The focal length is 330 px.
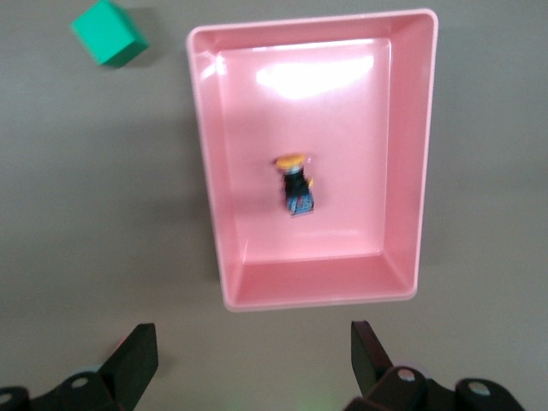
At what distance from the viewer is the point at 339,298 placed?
0.422m

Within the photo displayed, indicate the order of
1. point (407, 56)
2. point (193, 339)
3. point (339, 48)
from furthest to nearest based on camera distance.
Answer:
point (193, 339) > point (339, 48) > point (407, 56)

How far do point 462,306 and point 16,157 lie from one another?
27.87 inches

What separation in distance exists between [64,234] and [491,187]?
0.627 m

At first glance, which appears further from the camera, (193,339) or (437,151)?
(193,339)

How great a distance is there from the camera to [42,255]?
50.2cm

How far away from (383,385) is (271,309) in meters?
0.455

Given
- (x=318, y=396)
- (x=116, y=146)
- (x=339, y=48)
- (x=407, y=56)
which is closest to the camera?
(x=407, y=56)

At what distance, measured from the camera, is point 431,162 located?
1.502 feet

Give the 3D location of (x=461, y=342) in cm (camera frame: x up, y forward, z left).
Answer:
(-23.2, 56.4, -31.9)

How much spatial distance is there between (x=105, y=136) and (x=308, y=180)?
0.918ft

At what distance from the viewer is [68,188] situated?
1.531ft

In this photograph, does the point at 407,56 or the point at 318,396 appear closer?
the point at 407,56

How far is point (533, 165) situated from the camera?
0.459 m

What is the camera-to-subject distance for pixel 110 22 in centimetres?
35.5

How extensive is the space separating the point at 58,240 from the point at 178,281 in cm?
18.8

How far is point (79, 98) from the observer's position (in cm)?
42.6

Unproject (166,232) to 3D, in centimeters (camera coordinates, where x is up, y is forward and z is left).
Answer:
(-3.8, 49.1, 16.2)

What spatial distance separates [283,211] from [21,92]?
1.237 feet

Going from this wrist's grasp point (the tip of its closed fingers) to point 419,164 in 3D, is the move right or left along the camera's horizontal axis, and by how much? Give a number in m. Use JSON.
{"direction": "right", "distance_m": 0.172}

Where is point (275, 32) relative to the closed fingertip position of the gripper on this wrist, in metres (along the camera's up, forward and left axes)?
(0.242, 0.182, -0.010)

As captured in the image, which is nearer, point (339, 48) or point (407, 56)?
point (407, 56)

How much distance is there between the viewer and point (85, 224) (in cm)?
48.6

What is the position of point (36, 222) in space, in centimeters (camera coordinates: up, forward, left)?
(-2.3, 48.4, 35.3)

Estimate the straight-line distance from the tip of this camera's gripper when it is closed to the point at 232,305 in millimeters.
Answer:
268

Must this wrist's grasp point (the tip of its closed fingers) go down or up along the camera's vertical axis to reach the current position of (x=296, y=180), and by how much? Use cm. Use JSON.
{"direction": "up", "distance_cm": 9.5}

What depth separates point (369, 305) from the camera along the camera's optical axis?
53.8cm
